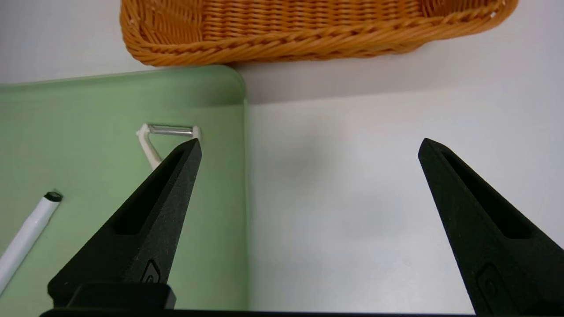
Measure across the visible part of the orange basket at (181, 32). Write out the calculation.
True size ~ 26.6 cm
Opposite edges: (122, 33), (477, 33)
Apparent size = 477 - 122 = 355 px
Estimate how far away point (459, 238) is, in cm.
8.8
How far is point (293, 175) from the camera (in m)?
0.281
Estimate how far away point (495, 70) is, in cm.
27.5
